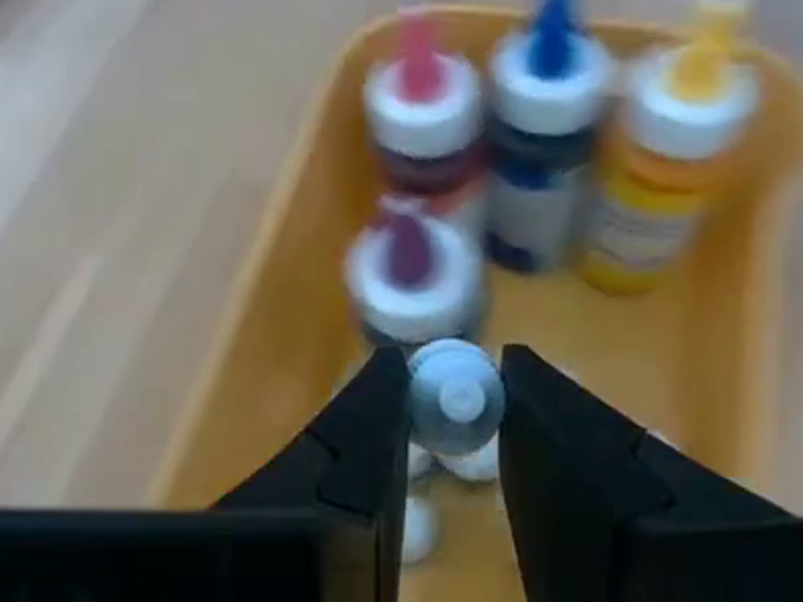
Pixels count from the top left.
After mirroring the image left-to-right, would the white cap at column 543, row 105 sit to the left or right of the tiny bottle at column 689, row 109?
Right
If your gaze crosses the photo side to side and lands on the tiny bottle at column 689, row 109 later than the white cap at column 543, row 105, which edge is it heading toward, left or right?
Right
